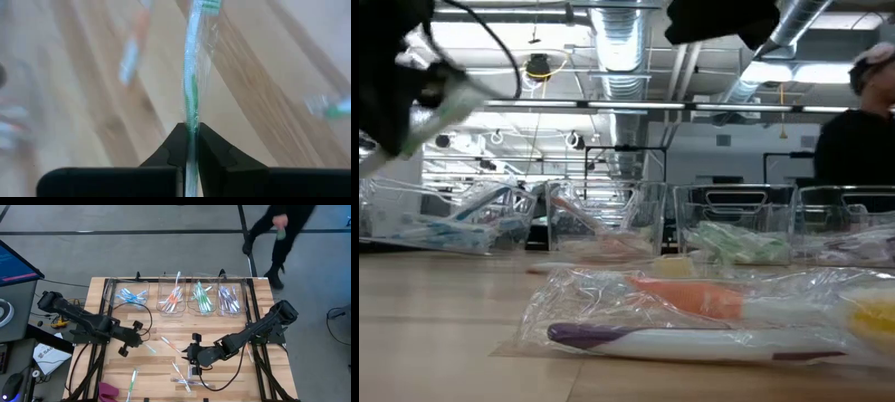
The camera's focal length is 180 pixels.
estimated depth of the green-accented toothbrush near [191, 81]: 104 millimeters
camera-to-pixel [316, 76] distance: 181 millimeters
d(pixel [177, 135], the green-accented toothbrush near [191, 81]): 35 millimeters
